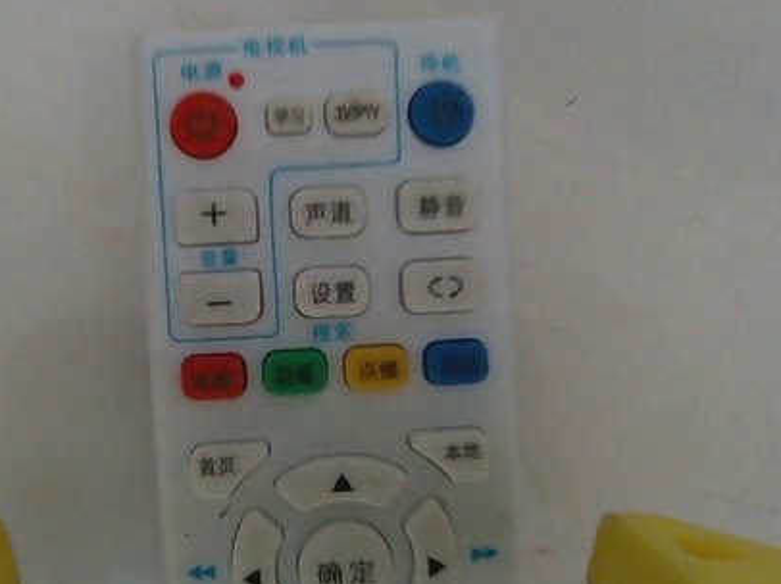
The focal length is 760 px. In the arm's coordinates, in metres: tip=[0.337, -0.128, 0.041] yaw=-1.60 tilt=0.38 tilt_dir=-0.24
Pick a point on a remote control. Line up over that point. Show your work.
Remote control: pixel (327, 390)
Where the gripper would land: (301, 550)
Offset right in the picture ≈ 0.004 m
Offset up in the picture ≈ 0.020 m
Picture right, in the arm's axes = (cos(yaw), sin(yaw)) = (cos(-1.60), sin(-1.60)) = (-0.029, -1.000)
Picture up, in the arm's axes = (-sin(yaw), cos(yaw)) = (1.000, -0.029)
Move = offset right × picture right + offset up × picture up = 0.004 × (-0.029, -1.000) + 0.020 × (1.000, -0.029) = (0.020, -0.005) m
New position = tip + move = (0.337, -0.128) + (0.020, -0.005) = (0.357, -0.133) m
Distance to move = √(0.020² + (-0.005)²) = 0.021 m
Lined up before moving (within 0.02 m)? 0.021 ≥ 0.02, so no
